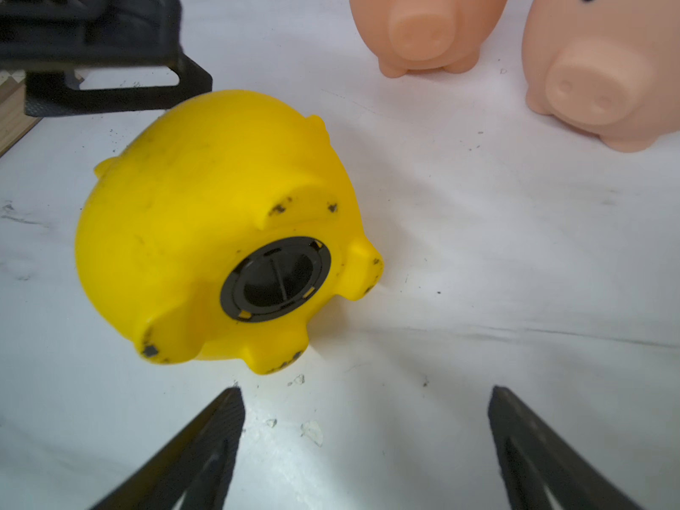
<question>Would you say the yellow piggy bank seen at (x=221, y=239) is less than 0.1 m from the gripper's fingertips?</question>
<answer>yes</answer>
<question>Estimate the gripper-frame move that brings the fingertips to the pink piggy bank seen at (x=635, y=68).</question>
<answer>right 0.104 m; up 0.095 m; forward 0.065 m</answer>
